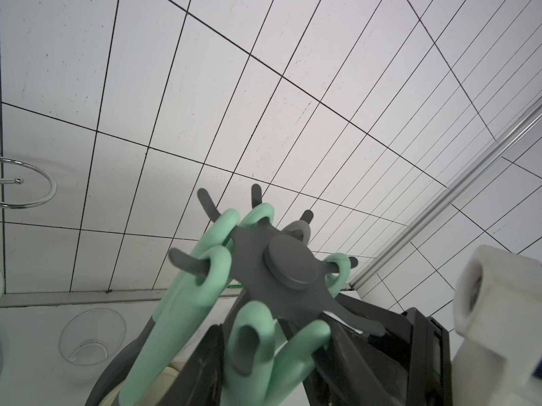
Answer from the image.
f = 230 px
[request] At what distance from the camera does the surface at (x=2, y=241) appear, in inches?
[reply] Close to 13.2 inches.
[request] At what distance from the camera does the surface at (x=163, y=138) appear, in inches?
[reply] Close to 12.9 inches.
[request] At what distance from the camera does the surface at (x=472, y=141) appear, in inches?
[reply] Close to 22.4 inches.
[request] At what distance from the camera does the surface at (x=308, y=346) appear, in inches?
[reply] Close to 3.0 inches.
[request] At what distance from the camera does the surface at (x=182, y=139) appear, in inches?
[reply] Close to 13.2 inches.
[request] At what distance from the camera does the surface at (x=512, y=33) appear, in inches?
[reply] Close to 16.1 inches.
